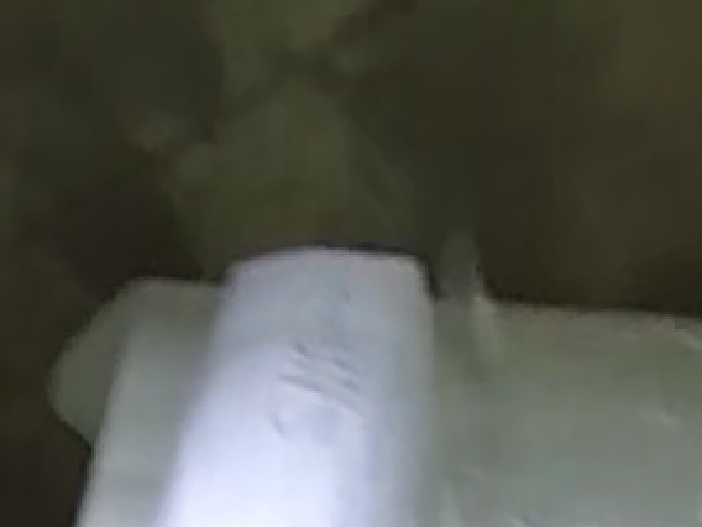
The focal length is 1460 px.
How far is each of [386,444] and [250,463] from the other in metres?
0.066

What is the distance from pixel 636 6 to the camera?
82.2 cm

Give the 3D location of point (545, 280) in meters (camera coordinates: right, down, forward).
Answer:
(0.127, 0.012, 1.010)

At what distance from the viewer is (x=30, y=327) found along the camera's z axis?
1.059 meters

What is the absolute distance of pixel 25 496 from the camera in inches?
44.73

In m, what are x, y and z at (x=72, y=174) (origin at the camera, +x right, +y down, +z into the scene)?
(-0.182, -0.059, 0.950)

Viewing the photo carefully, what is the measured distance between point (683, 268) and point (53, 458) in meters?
0.486

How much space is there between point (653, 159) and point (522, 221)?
88 millimetres

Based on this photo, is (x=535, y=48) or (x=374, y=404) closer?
(x=374, y=404)

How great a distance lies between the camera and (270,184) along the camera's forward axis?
91.5 centimetres

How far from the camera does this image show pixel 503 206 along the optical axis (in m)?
0.952

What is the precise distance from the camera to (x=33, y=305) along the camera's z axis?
1.048 metres

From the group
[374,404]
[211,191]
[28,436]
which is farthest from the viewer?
[28,436]

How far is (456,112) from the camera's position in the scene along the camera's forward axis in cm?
87.3

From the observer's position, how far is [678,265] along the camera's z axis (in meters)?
1.002

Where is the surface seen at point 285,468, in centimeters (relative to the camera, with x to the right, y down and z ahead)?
(-2.7, 8.3, 59.1)

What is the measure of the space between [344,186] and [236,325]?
245 millimetres

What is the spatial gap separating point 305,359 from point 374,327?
0.043m

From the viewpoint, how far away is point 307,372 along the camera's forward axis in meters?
0.633

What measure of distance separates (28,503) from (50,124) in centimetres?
35.5

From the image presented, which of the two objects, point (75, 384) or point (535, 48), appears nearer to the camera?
point (535, 48)

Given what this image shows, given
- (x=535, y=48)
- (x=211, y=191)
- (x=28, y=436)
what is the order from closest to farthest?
1. (x=535, y=48)
2. (x=211, y=191)
3. (x=28, y=436)
